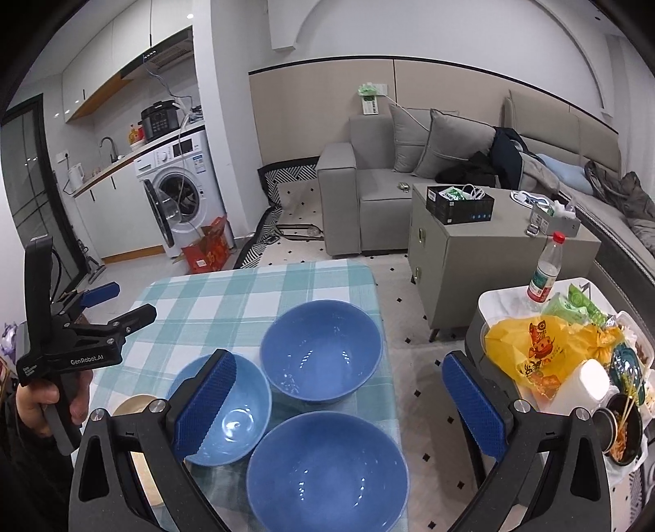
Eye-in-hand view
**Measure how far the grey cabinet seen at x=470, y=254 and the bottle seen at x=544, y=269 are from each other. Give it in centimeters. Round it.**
22 cm

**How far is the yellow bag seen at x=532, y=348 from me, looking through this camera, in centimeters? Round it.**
42 cm

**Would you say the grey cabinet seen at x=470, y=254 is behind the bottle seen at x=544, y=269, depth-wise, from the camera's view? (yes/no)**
Yes

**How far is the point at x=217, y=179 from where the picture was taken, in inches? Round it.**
52 in

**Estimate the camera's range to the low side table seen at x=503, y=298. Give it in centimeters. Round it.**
59 cm

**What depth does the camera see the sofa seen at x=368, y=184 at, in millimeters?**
1314 mm

